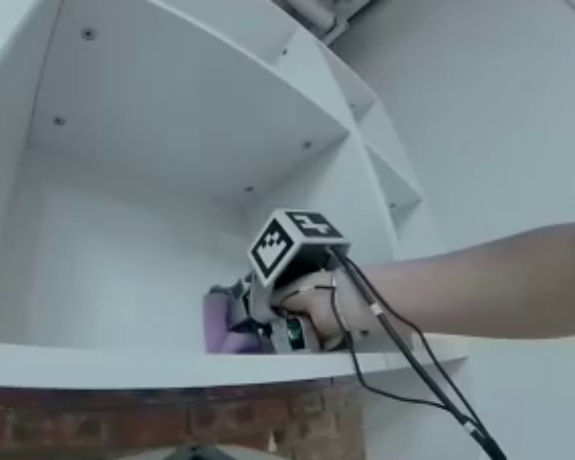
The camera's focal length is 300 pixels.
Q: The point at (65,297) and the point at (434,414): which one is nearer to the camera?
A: point at (65,297)
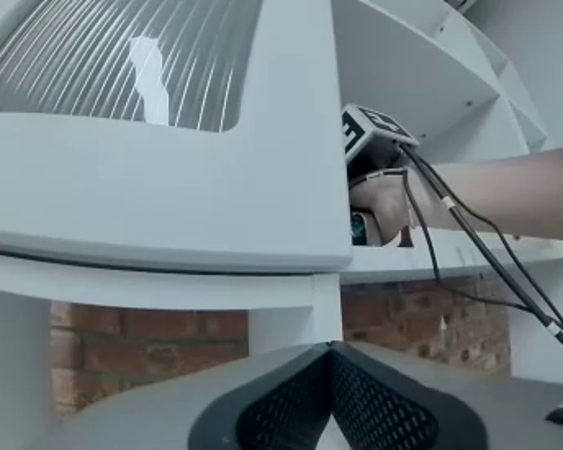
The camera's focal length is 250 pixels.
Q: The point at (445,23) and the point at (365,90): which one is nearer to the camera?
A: point at (365,90)
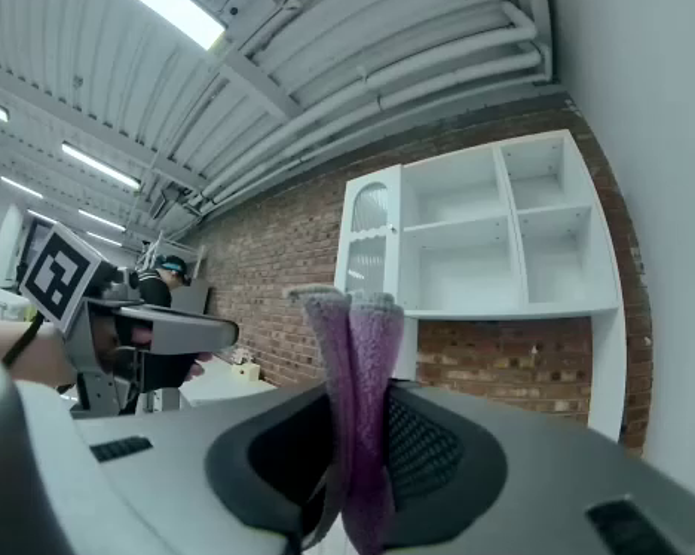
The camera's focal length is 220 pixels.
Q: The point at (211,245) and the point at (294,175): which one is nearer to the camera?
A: point at (294,175)
